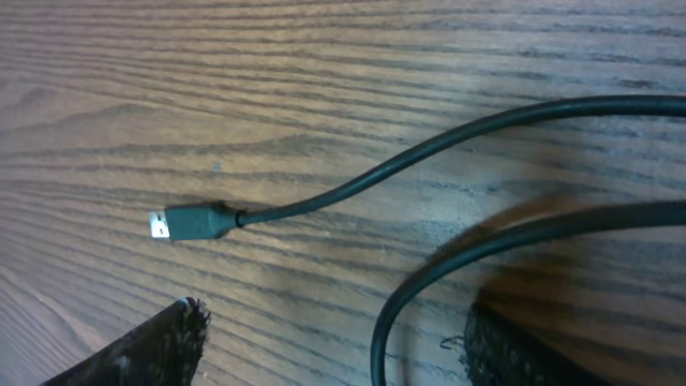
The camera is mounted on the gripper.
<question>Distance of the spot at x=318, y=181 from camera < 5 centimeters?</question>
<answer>no</answer>
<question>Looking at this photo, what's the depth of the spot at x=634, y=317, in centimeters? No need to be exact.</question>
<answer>8 centimeters</answer>
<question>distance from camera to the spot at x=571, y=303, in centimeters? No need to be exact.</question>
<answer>9 centimeters</answer>
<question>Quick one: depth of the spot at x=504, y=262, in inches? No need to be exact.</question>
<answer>4 inches</answer>
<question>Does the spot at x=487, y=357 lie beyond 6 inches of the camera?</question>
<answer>no</answer>
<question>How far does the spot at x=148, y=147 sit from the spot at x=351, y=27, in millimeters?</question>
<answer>106 millimeters</answer>
